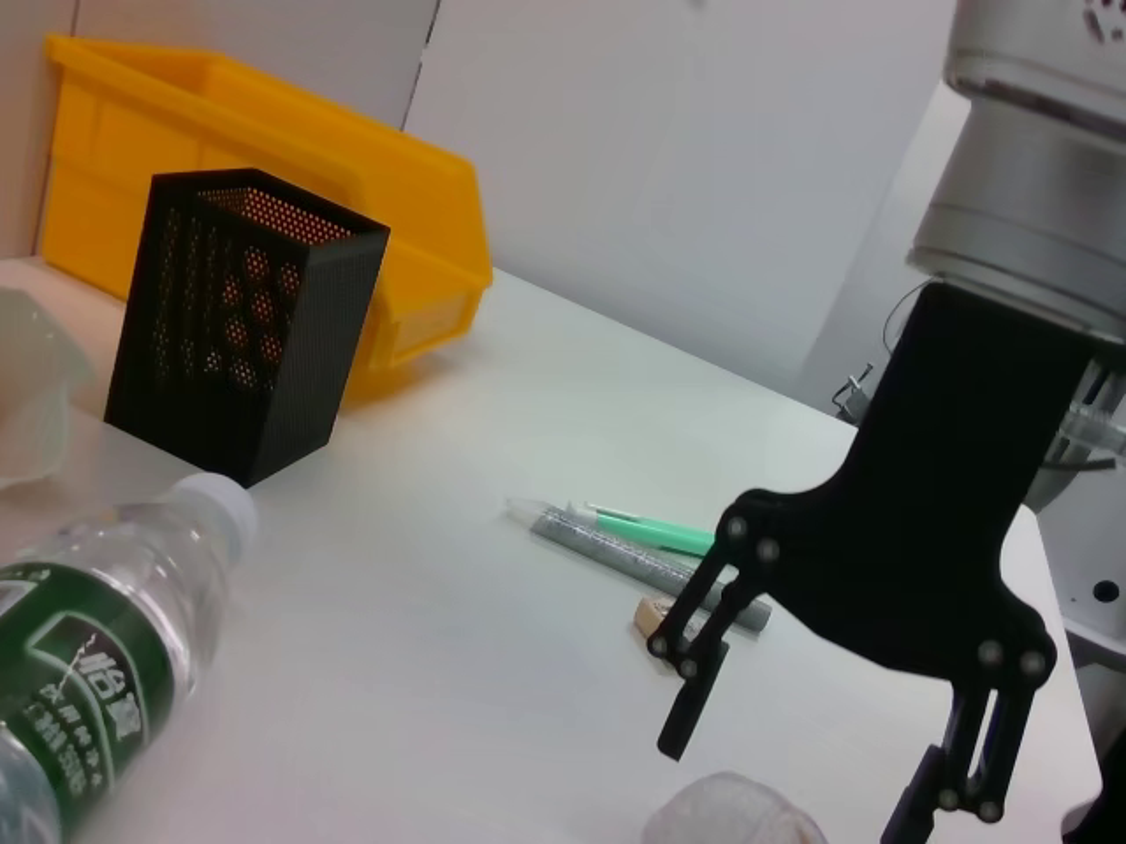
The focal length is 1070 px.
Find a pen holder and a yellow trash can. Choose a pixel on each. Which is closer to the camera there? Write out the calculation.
Pen holder: at (240, 326), depth ~ 42.5 cm
Yellow trash can: at (391, 190), depth ~ 63.8 cm
Compare the depths: 42.5 < 63.8
Closer to the camera: pen holder
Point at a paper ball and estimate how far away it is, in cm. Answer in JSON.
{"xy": [739, 811], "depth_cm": 33.5}
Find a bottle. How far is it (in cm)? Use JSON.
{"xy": [99, 662], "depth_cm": 24.5}
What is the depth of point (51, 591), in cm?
25.3
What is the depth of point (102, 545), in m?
0.279
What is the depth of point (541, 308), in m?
0.862
